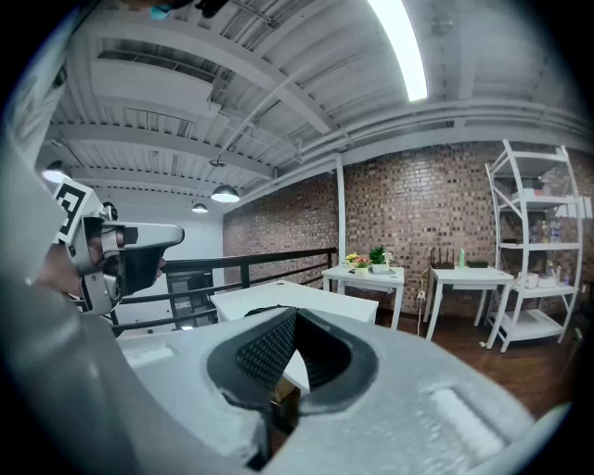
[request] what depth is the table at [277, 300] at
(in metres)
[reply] 0.76m
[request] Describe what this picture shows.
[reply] A wide-angle view past a gripper with black fingers shows a room with white tables, a white shelving unit, a brick wall, a dark railing and hanging lamps.
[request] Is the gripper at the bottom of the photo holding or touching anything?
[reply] Possibly something white, but it's unclear.
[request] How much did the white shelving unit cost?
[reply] I can't tell its price from the photo.
